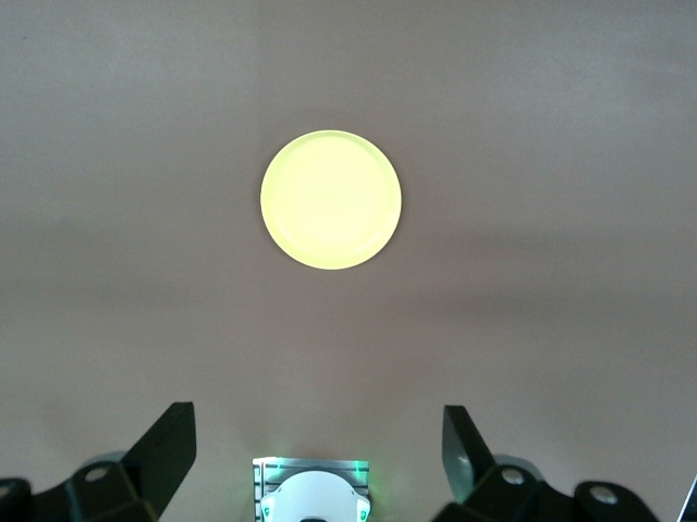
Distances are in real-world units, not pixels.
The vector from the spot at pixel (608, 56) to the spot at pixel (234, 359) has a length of 653 mm.
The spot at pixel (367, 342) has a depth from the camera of 635 mm.
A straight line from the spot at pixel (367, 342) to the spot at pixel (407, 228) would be 182 mm long.
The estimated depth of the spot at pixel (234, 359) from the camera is 642 mm.
